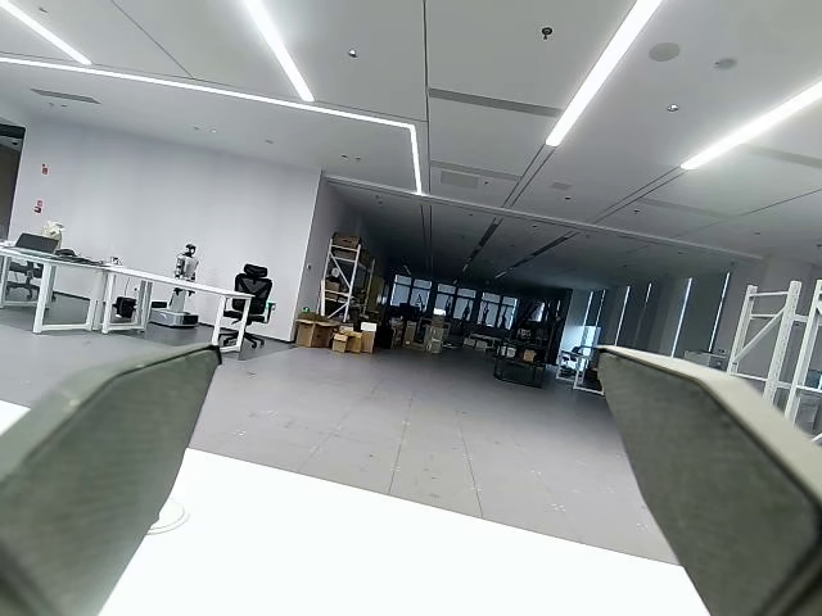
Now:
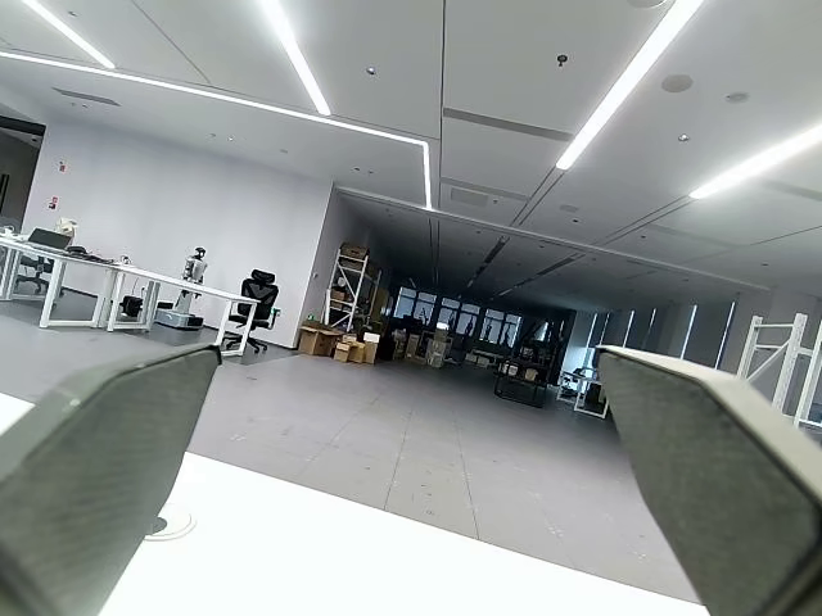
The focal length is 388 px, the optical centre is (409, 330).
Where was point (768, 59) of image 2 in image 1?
[755, 23]
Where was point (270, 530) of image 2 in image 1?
[269, 519]
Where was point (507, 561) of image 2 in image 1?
[509, 537]
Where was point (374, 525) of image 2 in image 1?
[374, 509]
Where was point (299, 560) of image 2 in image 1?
[300, 547]
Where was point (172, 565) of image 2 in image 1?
[171, 558]
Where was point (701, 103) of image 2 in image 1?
[690, 71]
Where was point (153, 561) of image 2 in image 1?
[151, 556]
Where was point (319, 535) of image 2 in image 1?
[319, 522]
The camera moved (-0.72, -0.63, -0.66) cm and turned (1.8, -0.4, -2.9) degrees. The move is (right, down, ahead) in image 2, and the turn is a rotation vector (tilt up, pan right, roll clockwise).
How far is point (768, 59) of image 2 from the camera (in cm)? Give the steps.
Match in image 1: (755, 23)
Lens distortion: too large to triangulate
Estimated depth ~ 173.7 cm
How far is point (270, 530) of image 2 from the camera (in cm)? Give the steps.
Match in image 1: (269, 519)
Lens distortion: small
Without the rotation = (269, 519) rotated by (-1.8, 0.4, 2.9) degrees = (260, 526)
Disparity in x = 260 - 270 = -10 px
Pixels from centre = 260 - 409 = -149 px
Depth = (focal length * move right - pixels from centre * move ahead) / disparity = (388 * (-0.72) - (-149) * (-0.66)) / (-10) = (-279.36 - 98.34) / (-10) = -377.7 / (-10) = 37.8 cm
